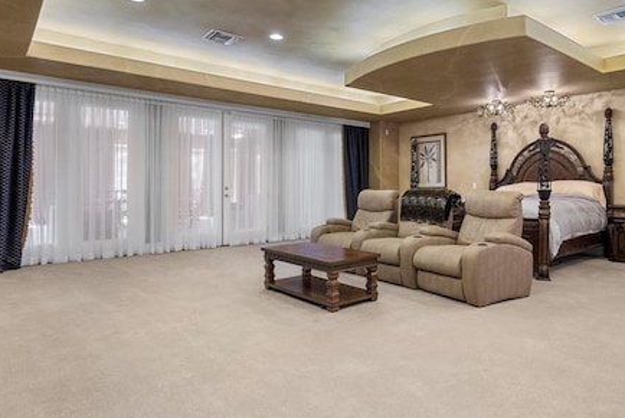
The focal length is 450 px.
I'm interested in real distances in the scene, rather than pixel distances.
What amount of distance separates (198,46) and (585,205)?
5.35 meters

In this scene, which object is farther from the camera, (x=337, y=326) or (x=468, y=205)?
(x=468, y=205)

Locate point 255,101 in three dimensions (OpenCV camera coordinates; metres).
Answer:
(-0.86, -1.69, 7.15)

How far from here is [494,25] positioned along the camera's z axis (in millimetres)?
3847

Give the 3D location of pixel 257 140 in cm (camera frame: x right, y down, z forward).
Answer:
(-94, -120, 798)

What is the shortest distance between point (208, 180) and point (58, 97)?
7.49 ft

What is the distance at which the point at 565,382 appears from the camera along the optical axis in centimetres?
224

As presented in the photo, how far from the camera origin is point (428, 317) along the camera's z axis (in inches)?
135

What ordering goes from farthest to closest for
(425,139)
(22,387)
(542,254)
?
(425,139)
(542,254)
(22,387)

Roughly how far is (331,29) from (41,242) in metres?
4.51

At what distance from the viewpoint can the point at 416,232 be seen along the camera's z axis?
15.9 feet

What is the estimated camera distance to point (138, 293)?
14.7 ft

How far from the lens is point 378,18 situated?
455 cm

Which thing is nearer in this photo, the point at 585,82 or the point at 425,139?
the point at 585,82

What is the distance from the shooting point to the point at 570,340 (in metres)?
2.83

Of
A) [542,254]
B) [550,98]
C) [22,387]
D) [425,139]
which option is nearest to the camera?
[22,387]

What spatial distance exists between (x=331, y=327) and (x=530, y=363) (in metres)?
1.35

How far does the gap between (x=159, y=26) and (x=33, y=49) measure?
1297 millimetres

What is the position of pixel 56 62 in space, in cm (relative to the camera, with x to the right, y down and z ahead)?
(-280, -163, 529)

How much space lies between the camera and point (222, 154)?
25.0ft

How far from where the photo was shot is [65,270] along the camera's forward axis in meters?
5.71

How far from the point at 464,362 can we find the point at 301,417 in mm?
1048
